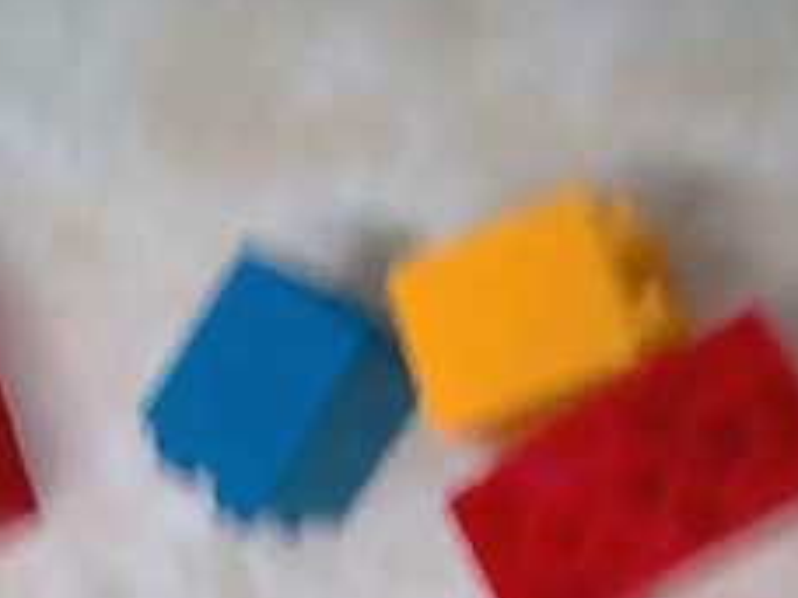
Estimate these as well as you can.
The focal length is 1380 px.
Prompt: Suppose the orange brick located at (x=530, y=299) gets carried past the flat red brick located at (x=652, y=477) to its far side. Would it go left or right across the image?
Response: right

Prompt: Counting objects from the left edge of the photo, would the orange brick located at (x=530, y=299) be counted before the flat red brick located at (x=652, y=477)?
Response: yes

